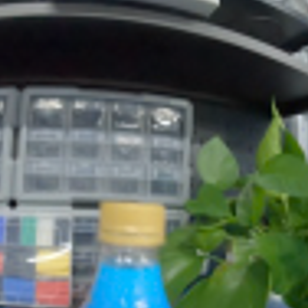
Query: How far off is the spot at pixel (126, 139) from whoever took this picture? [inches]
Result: approximately 17.6 in
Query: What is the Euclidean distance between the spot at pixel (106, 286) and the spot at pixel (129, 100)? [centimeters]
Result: approximately 38.1 cm
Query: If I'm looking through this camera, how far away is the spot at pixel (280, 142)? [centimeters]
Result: approximately 36.4 cm
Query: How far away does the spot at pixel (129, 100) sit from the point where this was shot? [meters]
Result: approximately 0.452 m
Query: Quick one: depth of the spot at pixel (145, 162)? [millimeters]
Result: approximately 453 mm
